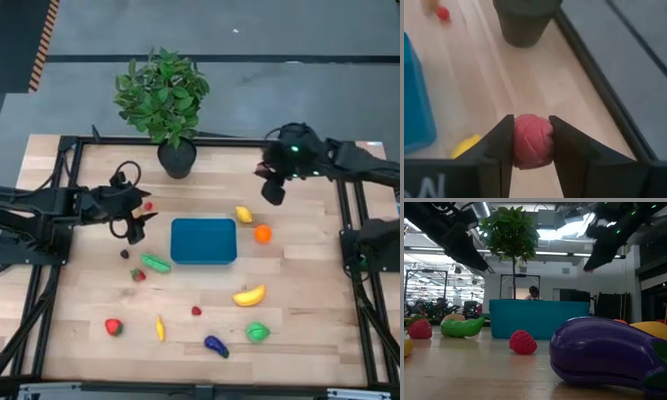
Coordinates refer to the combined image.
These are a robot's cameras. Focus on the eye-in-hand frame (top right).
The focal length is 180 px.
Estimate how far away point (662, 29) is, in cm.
134.3
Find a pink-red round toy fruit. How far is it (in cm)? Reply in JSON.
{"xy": [532, 139], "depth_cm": 8.8}
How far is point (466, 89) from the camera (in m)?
0.326
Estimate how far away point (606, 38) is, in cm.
126.0
